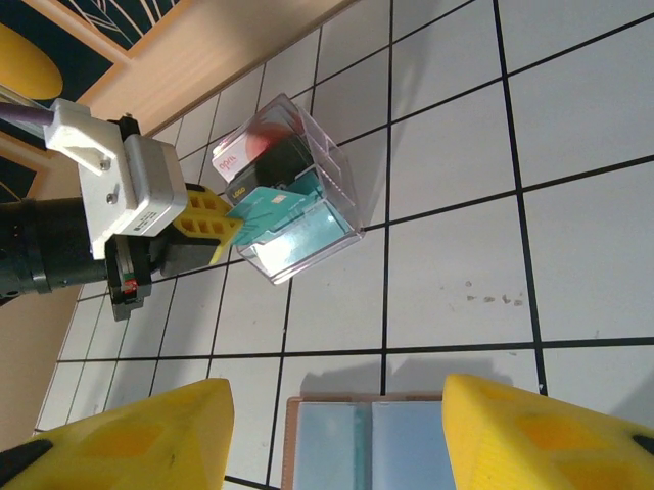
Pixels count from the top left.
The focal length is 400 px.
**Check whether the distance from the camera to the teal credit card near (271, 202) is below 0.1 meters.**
Nope

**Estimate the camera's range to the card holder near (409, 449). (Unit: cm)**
24.2 centimeters.

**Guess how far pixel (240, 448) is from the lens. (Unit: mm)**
Estimated at 335 millimeters.

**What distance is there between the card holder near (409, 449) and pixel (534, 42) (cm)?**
They're about 29.8 centimeters apart.

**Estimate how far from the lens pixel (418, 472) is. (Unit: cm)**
That's 23.4 centimeters.

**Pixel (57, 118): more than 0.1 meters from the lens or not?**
Yep

